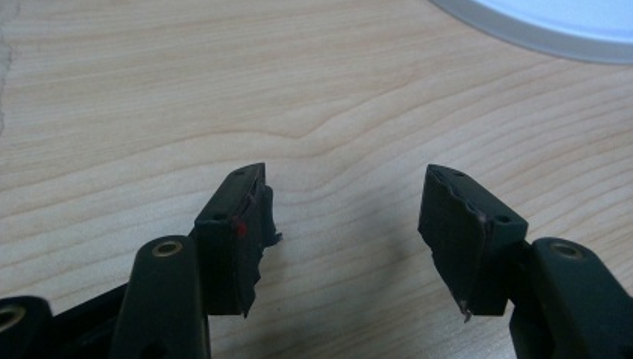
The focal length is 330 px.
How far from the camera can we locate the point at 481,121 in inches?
5.76

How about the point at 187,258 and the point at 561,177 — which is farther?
the point at 561,177

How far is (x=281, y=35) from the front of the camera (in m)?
0.165

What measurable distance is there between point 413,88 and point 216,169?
0.098m

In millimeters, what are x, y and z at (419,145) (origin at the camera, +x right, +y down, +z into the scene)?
(45, -15, 142)

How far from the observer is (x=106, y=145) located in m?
0.135

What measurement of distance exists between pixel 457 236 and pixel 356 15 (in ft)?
0.448

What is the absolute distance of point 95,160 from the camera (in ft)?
0.433

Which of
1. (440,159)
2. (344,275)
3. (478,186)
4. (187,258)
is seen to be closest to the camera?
(187,258)

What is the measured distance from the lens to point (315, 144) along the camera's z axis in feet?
0.462

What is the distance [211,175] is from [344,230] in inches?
2.25

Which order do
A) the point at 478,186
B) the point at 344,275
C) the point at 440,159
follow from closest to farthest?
the point at 478,186 → the point at 344,275 → the point at 440,159

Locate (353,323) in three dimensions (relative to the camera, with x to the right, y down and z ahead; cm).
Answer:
(1.3, 4.9, 11.1)

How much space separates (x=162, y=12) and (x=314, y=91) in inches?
3.74

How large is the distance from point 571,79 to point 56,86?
0.245 m

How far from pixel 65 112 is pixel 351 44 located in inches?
5.33

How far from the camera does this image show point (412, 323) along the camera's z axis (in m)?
0.112

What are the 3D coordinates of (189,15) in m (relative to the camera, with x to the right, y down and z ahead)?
(-0.066, -0.085, 0.169)

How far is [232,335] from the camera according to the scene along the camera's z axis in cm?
10.8

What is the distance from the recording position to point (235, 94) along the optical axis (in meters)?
0.146

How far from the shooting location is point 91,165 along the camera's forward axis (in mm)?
131

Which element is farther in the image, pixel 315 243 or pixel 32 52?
pixel 32 52

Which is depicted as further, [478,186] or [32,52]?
[32,52]
